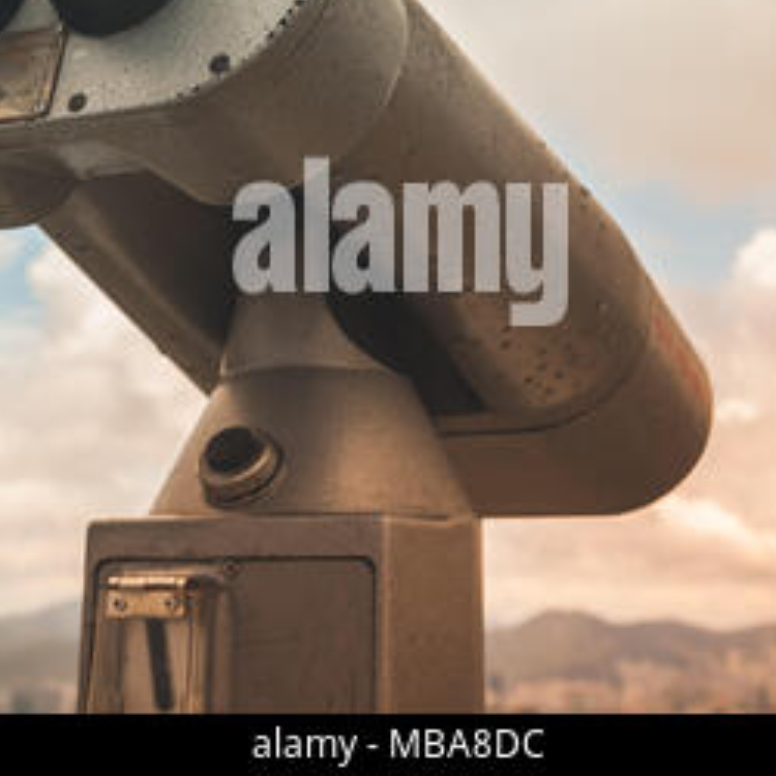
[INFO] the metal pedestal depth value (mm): 750
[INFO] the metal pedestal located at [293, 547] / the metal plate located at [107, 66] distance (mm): 209
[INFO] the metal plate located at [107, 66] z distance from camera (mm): 731
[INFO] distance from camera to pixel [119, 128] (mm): 728
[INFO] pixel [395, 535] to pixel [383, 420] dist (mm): 90
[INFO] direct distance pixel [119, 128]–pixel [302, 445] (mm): 167
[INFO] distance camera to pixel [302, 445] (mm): 802
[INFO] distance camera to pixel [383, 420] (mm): 833
